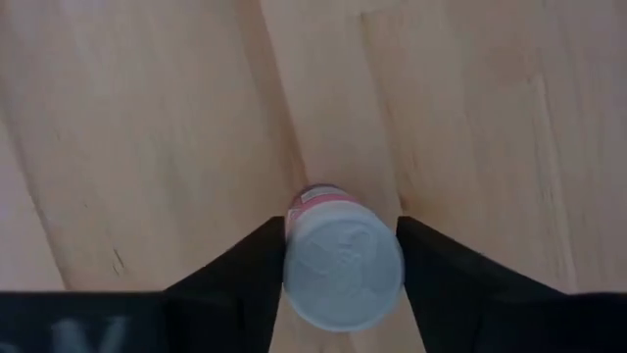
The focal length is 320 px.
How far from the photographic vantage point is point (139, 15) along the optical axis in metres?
0.160

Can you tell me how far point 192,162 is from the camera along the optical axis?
16.9 centimetres

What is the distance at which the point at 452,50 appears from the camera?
174 mm

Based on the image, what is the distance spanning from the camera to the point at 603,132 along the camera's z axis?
18.6cm

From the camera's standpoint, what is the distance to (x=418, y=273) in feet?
0.289

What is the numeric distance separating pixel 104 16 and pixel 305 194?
136 millimetres

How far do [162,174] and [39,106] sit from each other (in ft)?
0.227

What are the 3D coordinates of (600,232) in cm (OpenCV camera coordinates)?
(17.5, 3.3, 19.3)

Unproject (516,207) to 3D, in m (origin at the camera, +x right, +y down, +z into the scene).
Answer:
(0.119, 0.016, 0.187)

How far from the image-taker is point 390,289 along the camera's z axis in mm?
98

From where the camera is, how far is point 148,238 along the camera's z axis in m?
0.172

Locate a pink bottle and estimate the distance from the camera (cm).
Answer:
(342, 260), 9.6 cm

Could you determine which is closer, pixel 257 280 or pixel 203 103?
pixel 257 280

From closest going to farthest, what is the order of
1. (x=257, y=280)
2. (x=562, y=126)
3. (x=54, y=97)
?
(x=257, y=280)
(x=54, y=97)
(x=562, y=126)

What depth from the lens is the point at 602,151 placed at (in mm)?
187

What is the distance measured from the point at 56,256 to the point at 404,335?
201mm

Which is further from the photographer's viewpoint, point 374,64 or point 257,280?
point 374,64

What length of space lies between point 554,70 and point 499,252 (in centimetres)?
11.0
